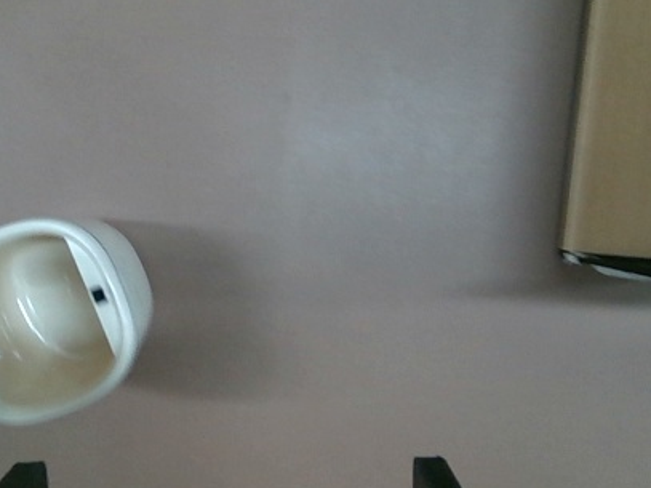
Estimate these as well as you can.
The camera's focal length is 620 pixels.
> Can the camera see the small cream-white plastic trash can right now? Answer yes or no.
yes
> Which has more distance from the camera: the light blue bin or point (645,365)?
light blue bin not visible
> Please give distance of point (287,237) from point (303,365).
approx. 0.117 m
